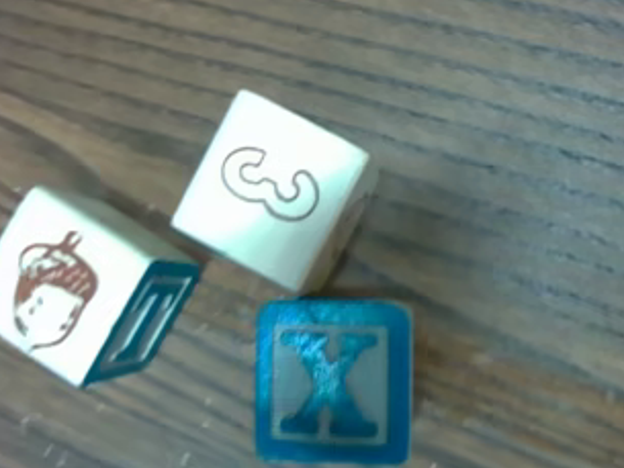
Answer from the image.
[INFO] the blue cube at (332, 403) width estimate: 1.1 in
